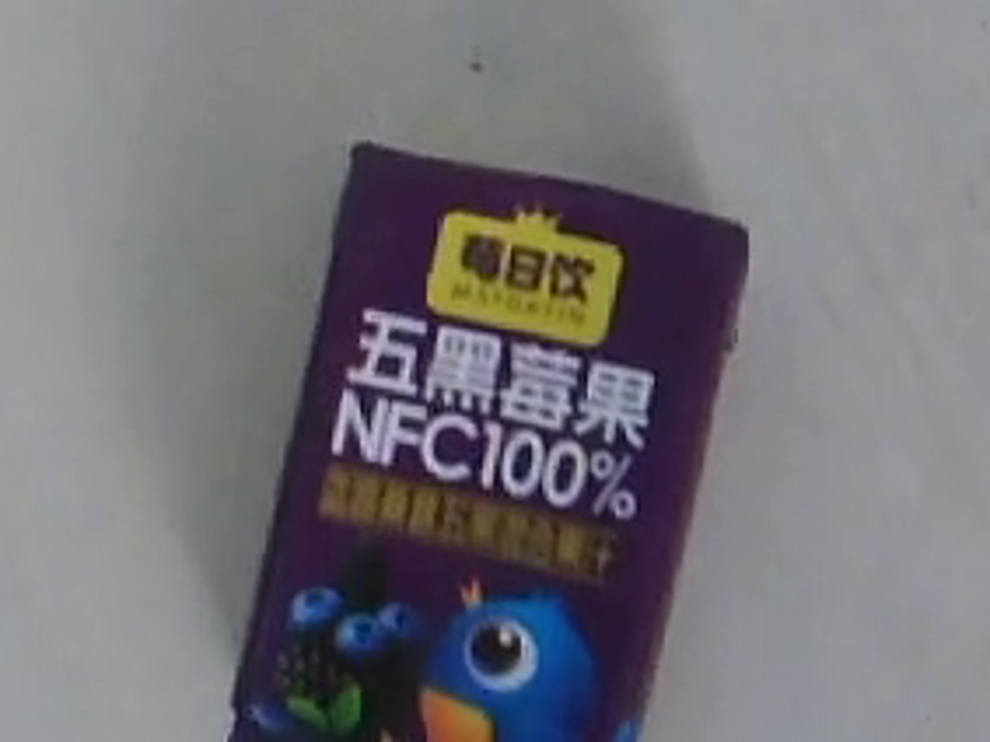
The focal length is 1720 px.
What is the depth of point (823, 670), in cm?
24.1
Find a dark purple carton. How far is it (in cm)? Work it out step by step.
Position in the image: (522, 330)
Endpoints: (282, 481), (677, 574)
Apparent size = √((677 − 282)² + (574 − 481)²) = 406 px
True size ≈ 5.0 cm
Distance from the camera = focal length × true size ÷ apparent size = 1720 × 5.0 ÷ 406 = 21.2 cm
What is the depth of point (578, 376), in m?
0.21
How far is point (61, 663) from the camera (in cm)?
25.5
